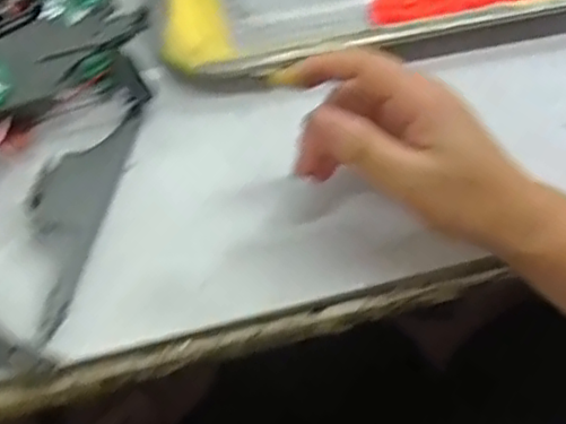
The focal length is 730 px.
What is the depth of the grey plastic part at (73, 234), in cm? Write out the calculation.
Edges: (138, 106), (41, 346)
True size ~ 13.1 cm
Apparent size = sqrt((138 - 41)**2 + (346 - 106)**2) = 259 px
Depth = focal length * true size / apparent size = 730 * 13.1 / 259 = 36.9 cm
